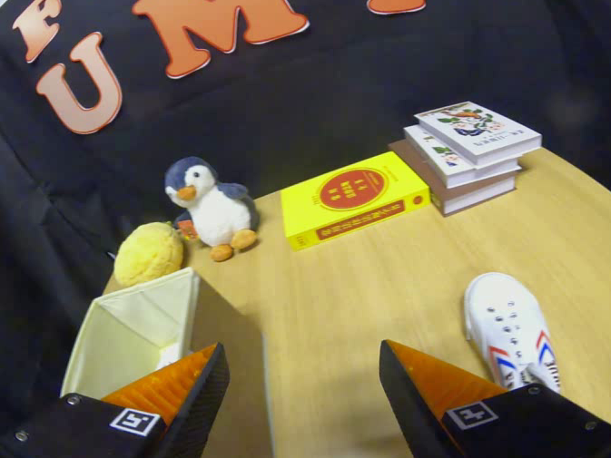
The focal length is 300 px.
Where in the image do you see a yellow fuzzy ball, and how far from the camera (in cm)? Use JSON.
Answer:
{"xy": [149, 254], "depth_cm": 54.2}

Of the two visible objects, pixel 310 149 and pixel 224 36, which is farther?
pixel 310 149

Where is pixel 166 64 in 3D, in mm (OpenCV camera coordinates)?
(-352, -482, 590)

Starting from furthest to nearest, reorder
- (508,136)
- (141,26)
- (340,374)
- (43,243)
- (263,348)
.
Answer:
1. (43,243)
2. (141,26)
3. (508,136)
4. (263,348)
5. (340,374)

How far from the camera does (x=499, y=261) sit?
1.182 feet

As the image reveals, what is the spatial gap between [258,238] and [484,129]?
0.541 metres

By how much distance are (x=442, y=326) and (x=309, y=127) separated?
624 millimetres

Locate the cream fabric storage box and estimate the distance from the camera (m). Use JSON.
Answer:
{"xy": [135, 334], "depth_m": 0.393}

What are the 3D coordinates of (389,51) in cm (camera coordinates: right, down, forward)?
(21.2, -50.4, 59.1)

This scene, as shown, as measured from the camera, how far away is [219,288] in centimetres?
53.7

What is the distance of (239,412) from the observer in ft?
0.801

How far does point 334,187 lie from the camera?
1.988 feet

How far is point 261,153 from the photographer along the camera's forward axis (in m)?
0.786

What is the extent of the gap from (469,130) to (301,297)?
1.589 ft

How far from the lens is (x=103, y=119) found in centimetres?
67.7

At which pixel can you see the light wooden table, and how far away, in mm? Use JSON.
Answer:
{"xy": [399, 288], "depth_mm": 398}

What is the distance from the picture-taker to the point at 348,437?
24.4cm

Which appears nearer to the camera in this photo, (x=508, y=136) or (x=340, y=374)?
(x=340, y=374)

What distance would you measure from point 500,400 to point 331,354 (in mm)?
311

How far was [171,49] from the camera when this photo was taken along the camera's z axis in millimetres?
561
